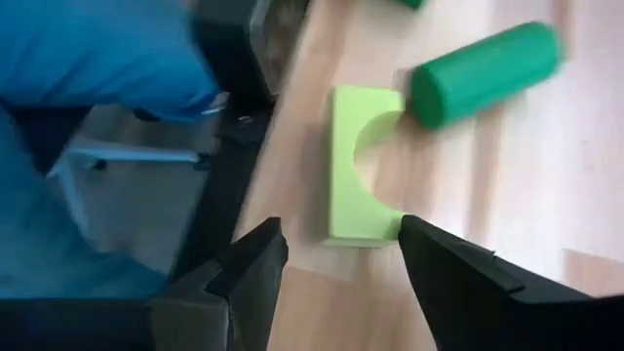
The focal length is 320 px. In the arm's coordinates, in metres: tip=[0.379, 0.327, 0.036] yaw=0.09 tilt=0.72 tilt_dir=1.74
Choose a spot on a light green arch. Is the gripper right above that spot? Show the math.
Light green arch: pixel (356, 180)
Going straight down, the gripper lands at: (346, 232)
Offset right in the picture ≈ 0.004 m
Offset up in the picture ≈ 0.019 m
Picture right, in the arm's axes = (cos(yaw), sin(yaw)) = (cos(0.09), sin(0.09)) = (0.996, 0.090)
Picture up, in the arm's axes = (-sin(yaw), cos(yaw)) = (-0.090, 0.996)
Move = offset right × picture right + offset up × picture up = 0.004 × (0.996, 0.090) + 0.019 × (-0.090, 0.996) = (0.002, 0.019) m
Target = tip + move = (0.379, 0.327) + (0.002, 0.019) = (0.381, 0.346) m
Length of the move = √(0.002² + 0.019²) = 0.019 m
Lined up (within 0.02 m)? 0.019 < 0.02, so yes
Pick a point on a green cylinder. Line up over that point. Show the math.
Green cylinder: pixel (487, 72)
Going straight down, the gripper lands at: (346, 232)
Offset right in the picture ≈ 0.060 m
Offset up in the picture ≈ 0.067 m
Picture right, in the arm's axes = (cos(yaw), sin(yaw)) = (cos(0.09), sin(0.09)) = (0.996, 0.090)
Picture up, in the arm's axes = (-sin(yaw), cos(yaw)) = (-0.090, 0.996)
Move = offset right × picture right + offset up × picture up = 0.060 × (0.996, 0.090) + 0.067 × (-0.090, 0.996) = (0.054, 0.072) m
Target = tip + move = (0.379, 0.327) + (0.054, 0.072) = (0.433, 0.399) m
Length of the move = √(0.054² + 0.072²) = 0.090 m
Lined up to begin with (within 0.02 m)? 0.090 ≥ 0.02, so no
